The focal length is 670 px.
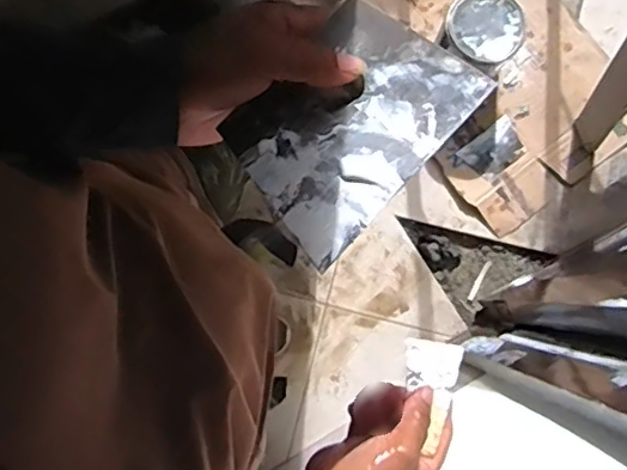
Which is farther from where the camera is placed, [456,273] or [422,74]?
[456,273]

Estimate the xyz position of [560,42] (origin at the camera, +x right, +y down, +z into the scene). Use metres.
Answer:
(0.607, -0.473, 1.623)

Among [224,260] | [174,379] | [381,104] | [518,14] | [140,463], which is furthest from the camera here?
[518,14]

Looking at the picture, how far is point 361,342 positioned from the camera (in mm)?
1569

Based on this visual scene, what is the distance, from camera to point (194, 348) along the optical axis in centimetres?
35.6

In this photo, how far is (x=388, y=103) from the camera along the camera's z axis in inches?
14.93

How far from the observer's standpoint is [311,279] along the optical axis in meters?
1.579

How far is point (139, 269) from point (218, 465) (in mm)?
107

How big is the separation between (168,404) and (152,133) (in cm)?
14.6

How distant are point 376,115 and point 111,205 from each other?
0.515 feet

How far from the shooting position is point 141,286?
1.113ft

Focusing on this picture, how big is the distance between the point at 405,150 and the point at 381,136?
0.015 m

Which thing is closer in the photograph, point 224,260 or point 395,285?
point 224,260

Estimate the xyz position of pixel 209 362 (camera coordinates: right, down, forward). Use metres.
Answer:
(-0.054, 0.067, 0.361)

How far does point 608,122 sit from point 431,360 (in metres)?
1.114

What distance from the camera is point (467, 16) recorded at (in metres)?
1.415

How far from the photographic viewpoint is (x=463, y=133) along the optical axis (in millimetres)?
1607

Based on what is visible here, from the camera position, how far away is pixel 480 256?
64.03 inches

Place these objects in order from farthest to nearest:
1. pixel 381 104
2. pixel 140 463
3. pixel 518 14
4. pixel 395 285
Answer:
1. pixel 395 285
2. pixel 518 14
3. pixel 381 104
4. pixel 140 463

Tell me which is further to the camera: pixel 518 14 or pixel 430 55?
pixel 518 14

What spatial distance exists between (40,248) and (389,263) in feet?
4.263

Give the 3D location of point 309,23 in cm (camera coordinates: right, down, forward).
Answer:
(-0.2, -12.0, 37.4)

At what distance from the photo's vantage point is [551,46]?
1629 millimetres
